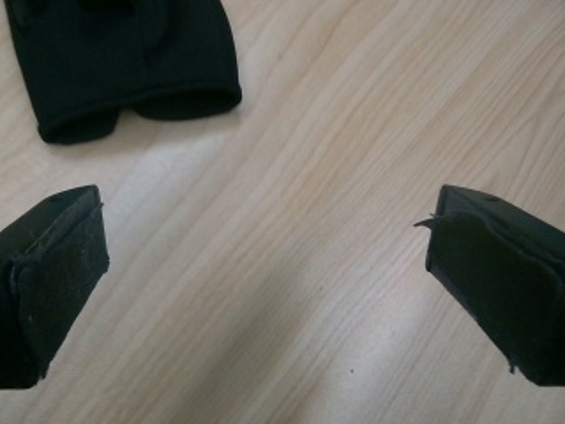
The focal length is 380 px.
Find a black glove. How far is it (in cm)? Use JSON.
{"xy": [113, 55], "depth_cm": 15.3}
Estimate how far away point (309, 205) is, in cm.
15.8
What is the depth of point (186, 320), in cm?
13.7
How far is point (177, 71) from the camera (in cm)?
15.4
